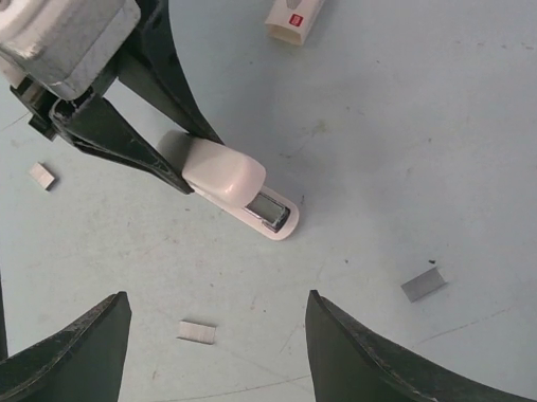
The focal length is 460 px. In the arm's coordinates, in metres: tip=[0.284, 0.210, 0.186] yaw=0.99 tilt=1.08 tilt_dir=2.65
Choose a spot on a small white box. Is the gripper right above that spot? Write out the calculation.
Small white box: pixel (300, 21)
Going straight down, the gripper lands at: (259, 322)
Gap right in the picture: about 0.036 m
Gap up in the picture: about 0.215 m
Picture right, in the arm's axes = (cos(yaw), sin(yaw)) = (cos(0.99), sin(0.99)) = (0.549, 0.836)
Picture up, in the arm's axes = (-sin(yaw), cos(yaw)) = (-0.836, 0.549)
Move = gap right * picture right + gap up * picture up = 0.036 * (0.549, 0.836) + 0.215 * (-0.836, 0.549) = (-0.160, 0.148) m
Goal = tip + move = (0.284, 0.210) + (-0.160, 0.148) = (0.124, 0.358) m
Length of the move = sqrt((-0.160)^2 + 0.148^2) = 0.218 m
Lined up (within 0.02 m)? 0.218 >= 0.02, so no
